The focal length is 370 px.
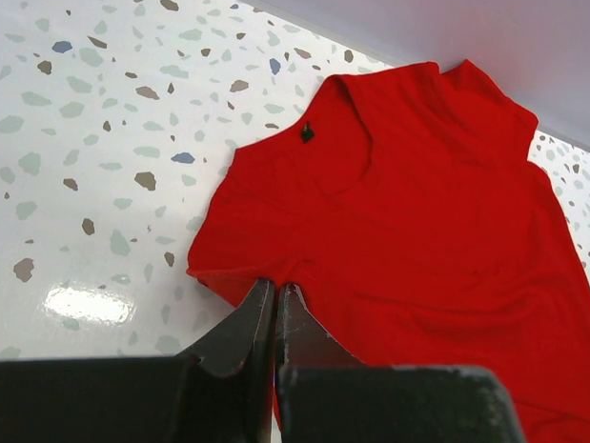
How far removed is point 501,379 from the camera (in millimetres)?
360

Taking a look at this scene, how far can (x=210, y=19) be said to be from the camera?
394 mm

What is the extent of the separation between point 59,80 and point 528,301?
1.675 ft

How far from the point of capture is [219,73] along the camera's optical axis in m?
0.38

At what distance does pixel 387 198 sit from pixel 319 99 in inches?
5.13

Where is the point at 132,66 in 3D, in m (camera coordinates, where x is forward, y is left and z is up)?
(0.345, 0.151, 0.145)

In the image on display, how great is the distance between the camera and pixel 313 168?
0.37m

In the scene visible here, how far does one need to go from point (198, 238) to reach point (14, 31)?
0.24 meters

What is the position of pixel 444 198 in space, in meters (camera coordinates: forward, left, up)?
(0.421, -0.171, 0.026)

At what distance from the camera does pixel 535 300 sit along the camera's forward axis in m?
0.41

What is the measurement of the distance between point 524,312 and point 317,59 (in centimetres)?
36.3

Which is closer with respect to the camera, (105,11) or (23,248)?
(23,248)

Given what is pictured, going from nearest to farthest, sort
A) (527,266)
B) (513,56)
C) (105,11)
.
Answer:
(105,11) < (527,266) < (513,56)

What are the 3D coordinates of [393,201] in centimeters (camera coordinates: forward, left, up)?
(39.4, -10.4, 2.1)

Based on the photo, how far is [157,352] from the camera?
273 millimetres

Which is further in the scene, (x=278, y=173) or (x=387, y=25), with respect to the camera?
(x=387, y=25)

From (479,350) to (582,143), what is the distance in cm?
40.8

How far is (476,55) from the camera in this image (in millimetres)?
473

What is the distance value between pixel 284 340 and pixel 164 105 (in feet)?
1.03

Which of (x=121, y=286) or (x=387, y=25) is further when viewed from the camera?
(x=387, y=25)

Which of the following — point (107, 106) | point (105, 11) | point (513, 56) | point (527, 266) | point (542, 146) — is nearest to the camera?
point (107, 106)

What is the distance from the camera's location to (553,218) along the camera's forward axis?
0.47m

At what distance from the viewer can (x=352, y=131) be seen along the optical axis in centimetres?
40.5
